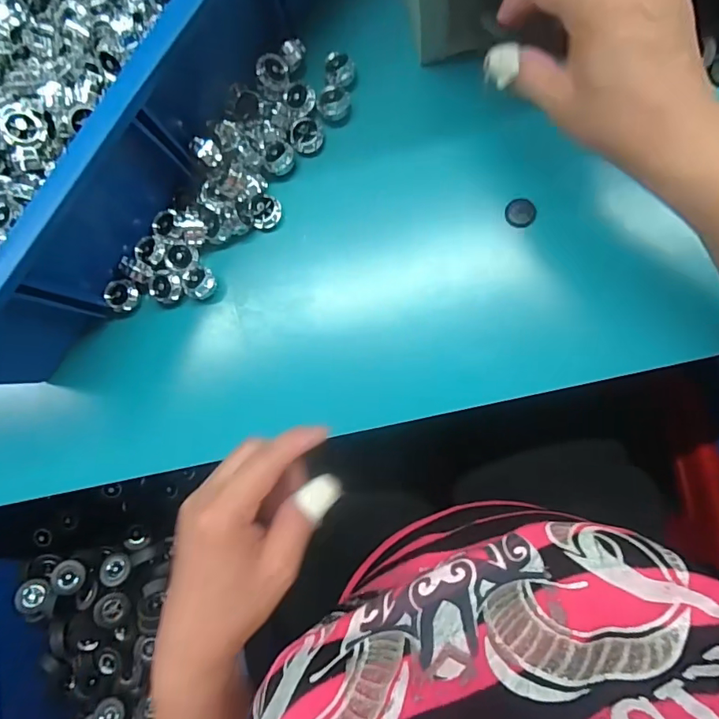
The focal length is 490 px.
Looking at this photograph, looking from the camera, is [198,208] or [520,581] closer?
[520,581]

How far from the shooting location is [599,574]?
9.04 inches

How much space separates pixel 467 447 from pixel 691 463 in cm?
28.6

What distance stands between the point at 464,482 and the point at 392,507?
8.7 centimetres

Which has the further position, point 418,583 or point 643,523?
point 643,523

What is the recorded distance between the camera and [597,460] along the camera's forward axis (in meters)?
0.493

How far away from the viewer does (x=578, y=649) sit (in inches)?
7.90

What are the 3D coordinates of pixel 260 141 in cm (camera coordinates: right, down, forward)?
(-7.4, -16.2, 36.2)

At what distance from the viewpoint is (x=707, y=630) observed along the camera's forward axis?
0.198 metres

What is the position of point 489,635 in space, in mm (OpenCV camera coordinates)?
(61, 129, 227)

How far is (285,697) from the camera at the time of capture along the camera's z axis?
0.248 meters

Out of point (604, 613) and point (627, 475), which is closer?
point (604, 613)

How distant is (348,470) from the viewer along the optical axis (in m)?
0.545

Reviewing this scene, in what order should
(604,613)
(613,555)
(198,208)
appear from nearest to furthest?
(604,613)
(613,555)
(198,208)

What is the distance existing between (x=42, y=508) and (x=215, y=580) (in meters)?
0.445

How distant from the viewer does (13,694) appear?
1.825ft

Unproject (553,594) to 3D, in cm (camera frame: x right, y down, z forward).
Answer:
(9.1, 11.1, 22.9)

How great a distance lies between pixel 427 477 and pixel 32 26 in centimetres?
53.9

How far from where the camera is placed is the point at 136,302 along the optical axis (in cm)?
37.3

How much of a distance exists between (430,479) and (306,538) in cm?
29.7

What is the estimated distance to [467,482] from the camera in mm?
548

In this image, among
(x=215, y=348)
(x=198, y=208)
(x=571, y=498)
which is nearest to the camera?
(x=198, y=208)

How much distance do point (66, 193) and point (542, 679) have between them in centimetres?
33.6
